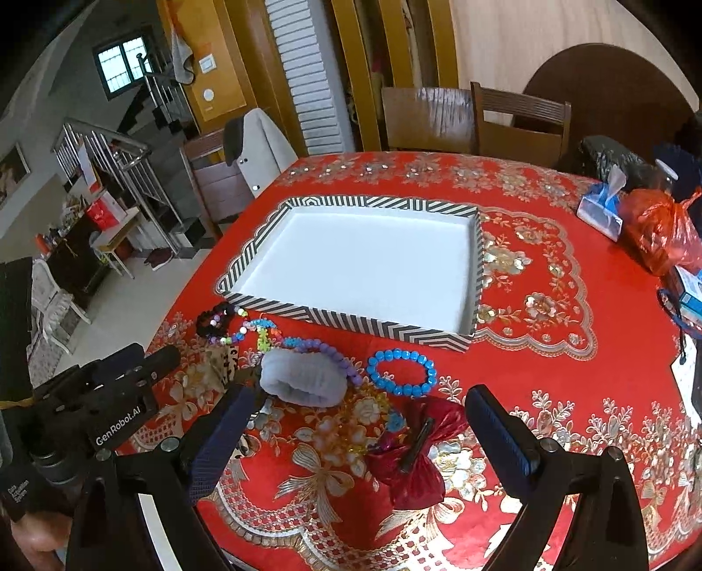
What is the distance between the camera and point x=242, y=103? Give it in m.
About 0.853 meters.
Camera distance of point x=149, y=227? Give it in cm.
186.2 centimeters or so.
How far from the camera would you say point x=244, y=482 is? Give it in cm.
I'd say 22.3 centimeters.
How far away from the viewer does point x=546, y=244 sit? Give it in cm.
The depth is 34.2 centimeters.
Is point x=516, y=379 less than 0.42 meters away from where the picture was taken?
yep
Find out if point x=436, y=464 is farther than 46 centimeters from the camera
nope
